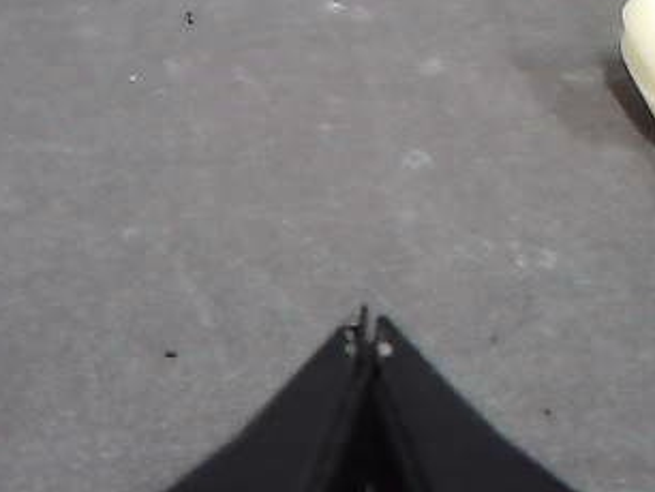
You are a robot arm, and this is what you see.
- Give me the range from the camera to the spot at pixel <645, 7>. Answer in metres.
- 0.392 metres
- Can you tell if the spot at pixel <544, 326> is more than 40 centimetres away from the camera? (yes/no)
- no
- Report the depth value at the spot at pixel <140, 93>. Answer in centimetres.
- 43.2 centimetres
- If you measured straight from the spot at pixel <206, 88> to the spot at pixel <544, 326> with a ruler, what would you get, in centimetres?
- 20.0 centimetres
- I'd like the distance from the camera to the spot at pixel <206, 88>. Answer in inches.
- 17.2 inches
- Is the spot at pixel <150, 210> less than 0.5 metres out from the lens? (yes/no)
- yes
